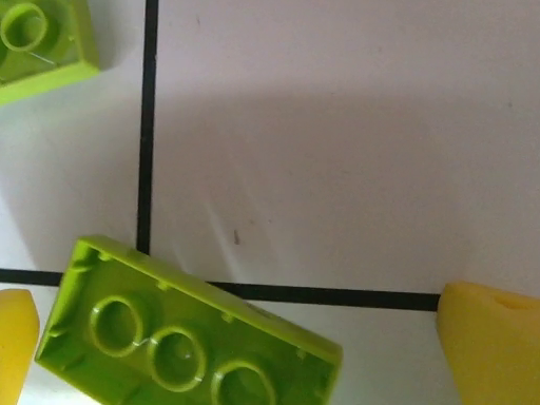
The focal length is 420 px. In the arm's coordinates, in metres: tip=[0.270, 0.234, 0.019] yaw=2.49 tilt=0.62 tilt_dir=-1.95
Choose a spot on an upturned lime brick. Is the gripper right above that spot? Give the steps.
Upturned lime brick: at (189, 336)
Going straight down, the gripper lands at: (235, 309)
Error right in the image ≈ -0.009 m
Error up in the image ≈ -0.005 m
Image right, in the arm's axes = (cos(yaw), sin(yaw)) = (cos(2.49), sin(2.49)) = (-0.795, 0.606)
Image up, in the arm's axes = (-sin(yaw), cos(yaw)) = (-0.606, -0.795)
Move = error right × image right + error up × image up = -0.009 × (-0.795, 0.606) + (-0.005) × (-0.606, -0.795) = (0.010, -0.001) m
Target = tip + move = (0.270, 0.234) + (0.010, -0.001) = (0.280, 0.233) m
Distance to move = √(0.010² + (-0.001)²) = 0.010 m
Lined up (within 0.02 m)? 0.010 < 0.02, so yes
